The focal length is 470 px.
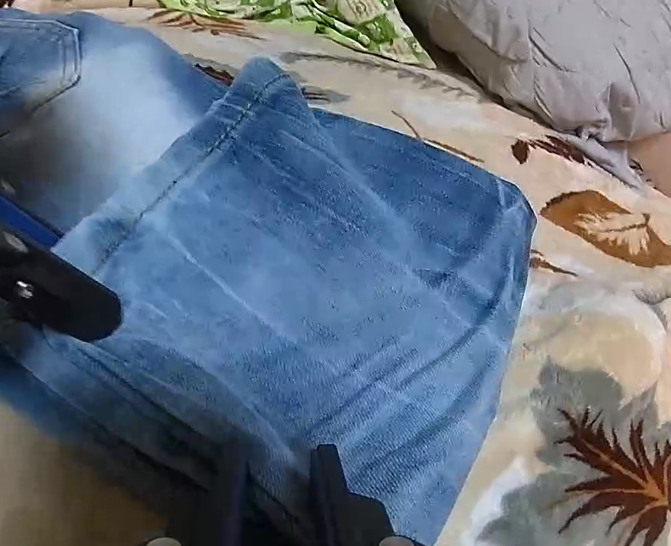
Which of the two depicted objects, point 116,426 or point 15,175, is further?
point 15,175

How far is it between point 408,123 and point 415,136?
2.1 centimetres

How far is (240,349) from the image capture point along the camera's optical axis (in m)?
0.139

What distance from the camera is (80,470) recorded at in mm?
116

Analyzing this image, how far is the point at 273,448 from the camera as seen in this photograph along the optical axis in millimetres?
118

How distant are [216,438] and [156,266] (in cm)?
6.3

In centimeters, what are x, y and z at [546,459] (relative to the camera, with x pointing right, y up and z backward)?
(8.2, -6.7, -15.4)

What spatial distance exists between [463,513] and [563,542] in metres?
0.045

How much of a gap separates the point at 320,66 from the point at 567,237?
0.897 ft

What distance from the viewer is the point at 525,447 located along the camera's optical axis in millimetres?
155

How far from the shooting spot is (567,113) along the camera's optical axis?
0.435 metres

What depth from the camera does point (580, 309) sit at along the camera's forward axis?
8.12 inches

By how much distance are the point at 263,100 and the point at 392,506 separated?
158 mm

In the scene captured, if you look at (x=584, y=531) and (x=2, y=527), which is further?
(x=584, y=531)

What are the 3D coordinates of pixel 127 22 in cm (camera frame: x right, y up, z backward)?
(-21.8, 29.1, -43.6)

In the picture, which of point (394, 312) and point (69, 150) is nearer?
point (394, 312)

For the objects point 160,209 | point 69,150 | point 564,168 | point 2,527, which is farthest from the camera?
point 564,168

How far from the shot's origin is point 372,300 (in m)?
0.153

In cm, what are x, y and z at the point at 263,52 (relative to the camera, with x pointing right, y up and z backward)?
(-6.4, 22.0, -42.6)

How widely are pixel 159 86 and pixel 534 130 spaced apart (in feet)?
1.234

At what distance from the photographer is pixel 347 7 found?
51.1cm

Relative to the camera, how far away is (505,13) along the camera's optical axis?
433 millimetres

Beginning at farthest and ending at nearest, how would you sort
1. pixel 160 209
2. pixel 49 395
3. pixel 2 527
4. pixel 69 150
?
pixel 69 150 > pixel 160 209 > pixel 49 395 > pixel 2 527
